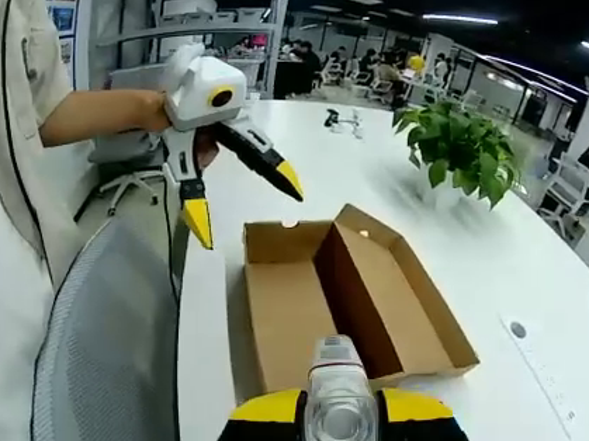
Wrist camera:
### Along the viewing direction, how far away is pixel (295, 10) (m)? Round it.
5.37 meters

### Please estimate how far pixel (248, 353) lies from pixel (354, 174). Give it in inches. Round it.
26 inches

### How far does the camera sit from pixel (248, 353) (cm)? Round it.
38 centimeters

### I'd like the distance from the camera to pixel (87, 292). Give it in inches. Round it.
11 inches

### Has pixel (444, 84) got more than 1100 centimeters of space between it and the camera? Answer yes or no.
no

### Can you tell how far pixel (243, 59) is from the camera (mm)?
2120 millimeters

